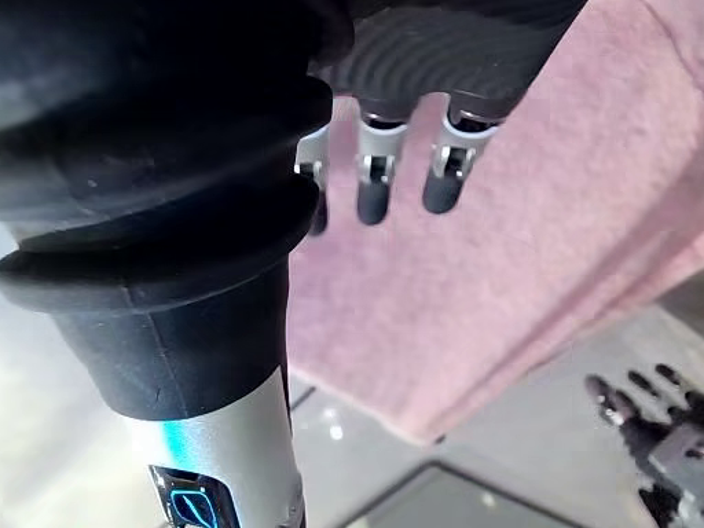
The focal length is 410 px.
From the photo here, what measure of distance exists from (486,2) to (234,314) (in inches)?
2.76

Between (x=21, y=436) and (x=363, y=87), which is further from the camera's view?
(x=21, y=436)

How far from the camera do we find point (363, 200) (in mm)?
202

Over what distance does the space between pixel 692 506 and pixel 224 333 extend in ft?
1.597

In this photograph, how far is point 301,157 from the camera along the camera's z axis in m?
0.161

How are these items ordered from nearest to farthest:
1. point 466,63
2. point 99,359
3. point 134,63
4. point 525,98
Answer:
point 134,63
point 99,359
point 466,63
point 525,98

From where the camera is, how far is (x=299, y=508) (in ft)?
0.321

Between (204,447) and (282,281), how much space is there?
0.113 ft

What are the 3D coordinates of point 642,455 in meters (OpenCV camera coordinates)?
(0.292, 0.194, 0.425)

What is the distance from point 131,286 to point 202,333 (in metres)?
0.015

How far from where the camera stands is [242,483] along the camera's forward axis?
3.22 inches

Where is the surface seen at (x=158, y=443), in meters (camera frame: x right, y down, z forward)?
(-0.035, 0.032, 0.074)

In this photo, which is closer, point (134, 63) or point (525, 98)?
point (134, 63)

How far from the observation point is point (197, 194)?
2.14 inches

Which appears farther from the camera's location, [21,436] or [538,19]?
[21,436]

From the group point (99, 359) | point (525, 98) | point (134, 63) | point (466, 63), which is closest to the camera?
point (134, 63)

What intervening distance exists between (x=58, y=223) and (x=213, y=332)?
26 millimetres

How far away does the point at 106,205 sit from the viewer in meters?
0.048

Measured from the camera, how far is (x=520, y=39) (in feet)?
0.286

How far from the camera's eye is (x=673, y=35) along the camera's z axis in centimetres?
28.7

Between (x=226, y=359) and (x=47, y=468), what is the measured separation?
458 millimetres

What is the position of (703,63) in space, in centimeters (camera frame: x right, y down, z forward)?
(24.8, -14.2, 30.1)

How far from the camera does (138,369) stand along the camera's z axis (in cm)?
6.5
